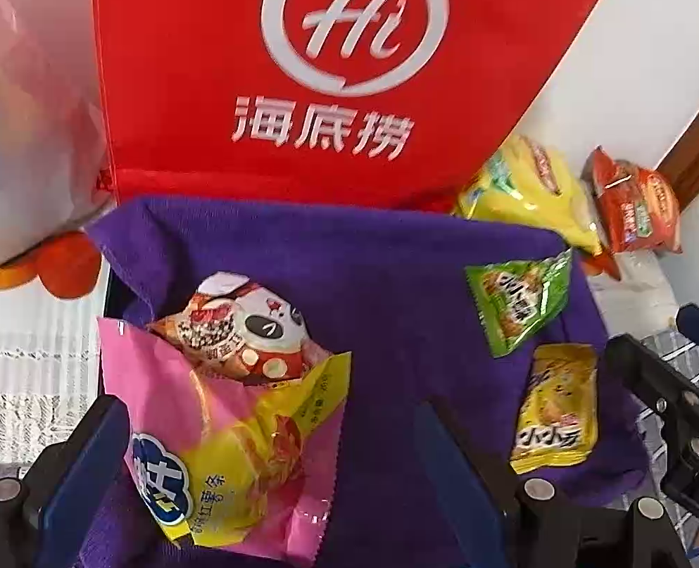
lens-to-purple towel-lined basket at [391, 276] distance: 287 millimetres
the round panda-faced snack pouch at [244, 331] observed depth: 167 millimetres
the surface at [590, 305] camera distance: 310 millimetres
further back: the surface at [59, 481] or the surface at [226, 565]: The surface at [226, 565]
